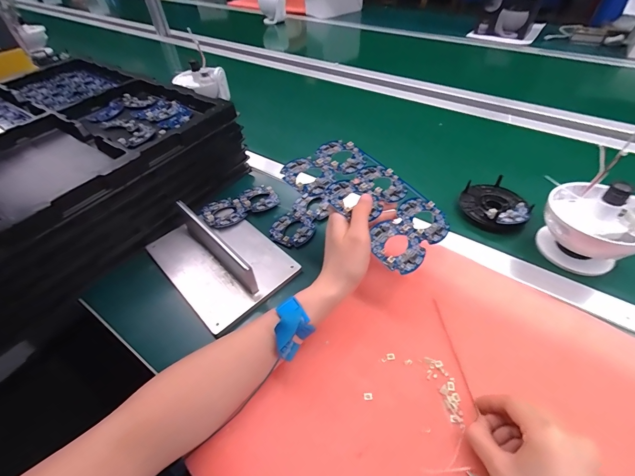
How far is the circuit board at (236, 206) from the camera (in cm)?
51.9
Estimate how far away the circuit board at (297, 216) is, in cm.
50.0
